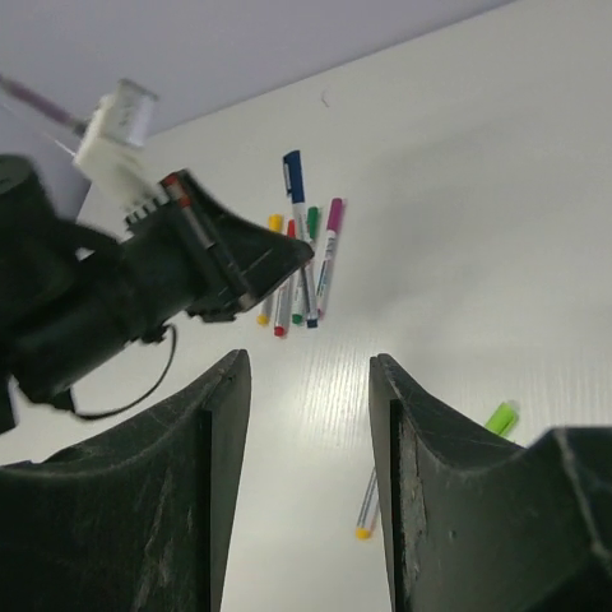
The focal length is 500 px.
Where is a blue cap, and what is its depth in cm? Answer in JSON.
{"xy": [292, 172], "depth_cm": 39.2}
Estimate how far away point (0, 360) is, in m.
0.256
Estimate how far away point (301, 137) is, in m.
0.649
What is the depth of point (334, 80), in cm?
66.8
